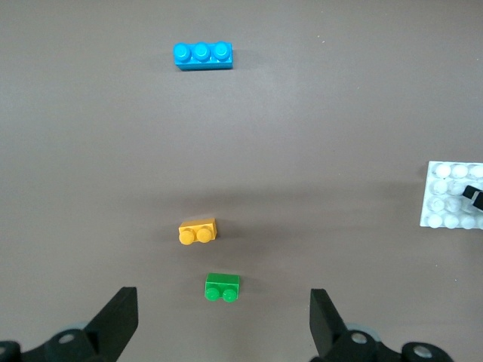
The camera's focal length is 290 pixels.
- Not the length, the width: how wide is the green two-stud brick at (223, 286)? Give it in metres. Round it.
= 0.05
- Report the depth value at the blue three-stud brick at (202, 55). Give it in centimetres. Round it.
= 46
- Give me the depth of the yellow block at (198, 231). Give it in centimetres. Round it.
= 52
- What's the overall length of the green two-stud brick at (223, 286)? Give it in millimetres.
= 64
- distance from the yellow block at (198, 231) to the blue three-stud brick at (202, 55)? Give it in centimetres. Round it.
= 29
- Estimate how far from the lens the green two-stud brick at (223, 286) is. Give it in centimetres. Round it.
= 54
